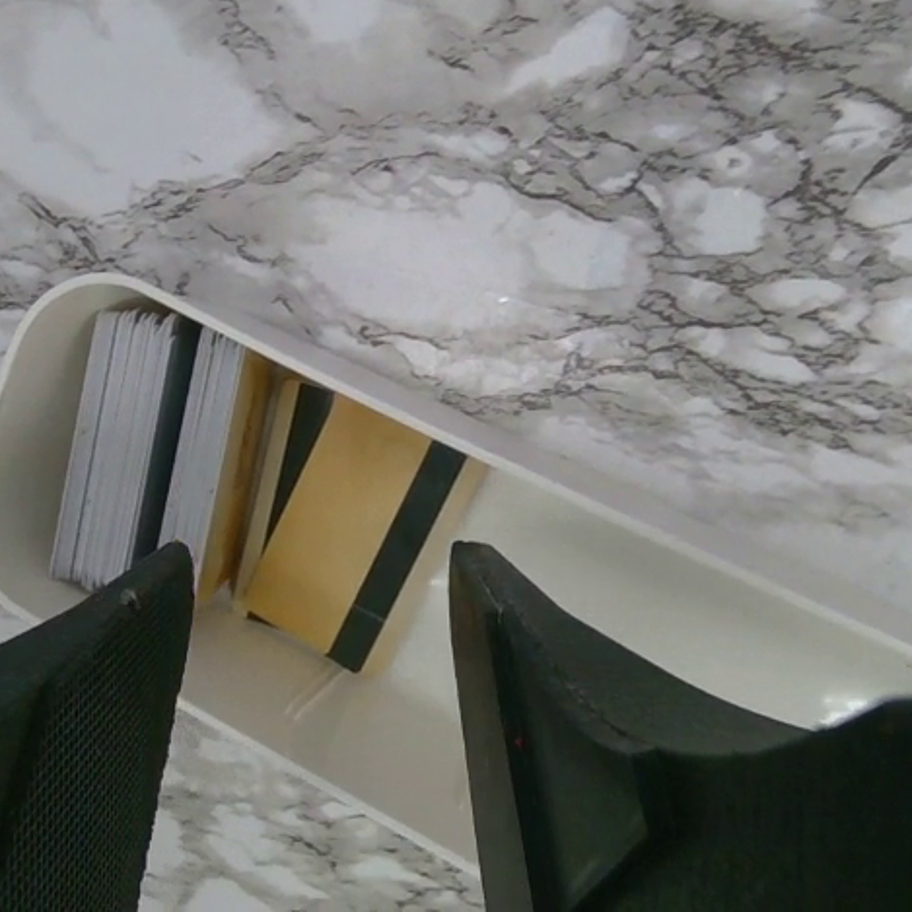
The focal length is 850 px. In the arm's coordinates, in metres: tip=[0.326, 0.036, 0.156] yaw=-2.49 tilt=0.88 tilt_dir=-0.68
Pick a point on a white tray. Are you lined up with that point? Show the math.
White tray: pixel (757, 629)
Going straight down, the gripper lands at: (444, 503)
Error right in the image ~ 0.096 m
Error up in the image ~ -0.038 m
Image right, in the arm's axes = (cos(yaw), sin(yaw)) = (cos(-2.49), sin(-2.49)) = (-0.795, -0.606)
Image up, in the arm's axes = (-sin(yaw), cos(yaw)) = (0.606, -0.795)
Move = error right * image right + error up * image up = 0.096 * (-0.795, -0.606) + (-0.038) * (0.606, -0.795) = (-0.099, -0.028) m
Target = tip + move = (0.326, 0.036) + (-0.099, -0.028) = (0.227, 0.008) m
Length of the move = sqrt((-0.099)**2 + (-0.028)**2) = 0.103 m
Lined up (within 0.02 m)? 0.103 >= 0.02, so no
